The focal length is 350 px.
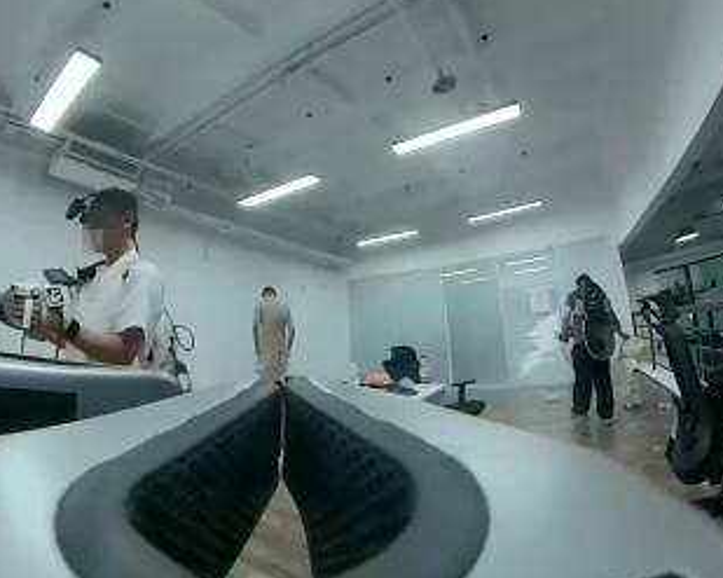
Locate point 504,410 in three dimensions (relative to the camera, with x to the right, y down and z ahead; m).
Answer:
(1.960, 1.690, 4.909)

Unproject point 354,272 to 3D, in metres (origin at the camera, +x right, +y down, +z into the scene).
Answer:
(-0.155, -0.371, 8.310)

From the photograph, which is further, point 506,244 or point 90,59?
point 506,244

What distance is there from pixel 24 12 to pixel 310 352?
697.6 cm

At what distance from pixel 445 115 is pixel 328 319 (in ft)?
16.640

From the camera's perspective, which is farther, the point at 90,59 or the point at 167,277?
the point at 167,277

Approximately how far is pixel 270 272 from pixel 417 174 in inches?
128.28

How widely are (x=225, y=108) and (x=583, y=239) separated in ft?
21.159

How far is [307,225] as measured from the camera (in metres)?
6.983

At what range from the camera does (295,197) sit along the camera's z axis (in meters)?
6.535

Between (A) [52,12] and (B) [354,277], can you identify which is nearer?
(A) [52,12]

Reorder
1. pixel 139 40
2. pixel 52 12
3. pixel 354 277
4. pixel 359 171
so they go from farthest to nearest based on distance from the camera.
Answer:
pixel 354 277
pixel 359 171
pixel 139 40
pixel 52 12

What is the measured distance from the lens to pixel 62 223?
3.278m

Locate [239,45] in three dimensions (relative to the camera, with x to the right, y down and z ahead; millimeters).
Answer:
(-972, -2036, 2379)

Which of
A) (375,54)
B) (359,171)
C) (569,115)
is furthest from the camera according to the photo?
(359,171)

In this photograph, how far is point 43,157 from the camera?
299.7 cm

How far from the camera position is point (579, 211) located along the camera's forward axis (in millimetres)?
6305

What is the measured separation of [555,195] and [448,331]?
131.40 inches

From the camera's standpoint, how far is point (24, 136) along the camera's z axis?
9.017 ft

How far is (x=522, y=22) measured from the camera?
2.709 metres

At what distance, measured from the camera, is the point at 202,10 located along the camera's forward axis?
1943mm

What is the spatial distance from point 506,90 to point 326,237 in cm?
492.0

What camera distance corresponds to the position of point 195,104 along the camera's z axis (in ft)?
9.964
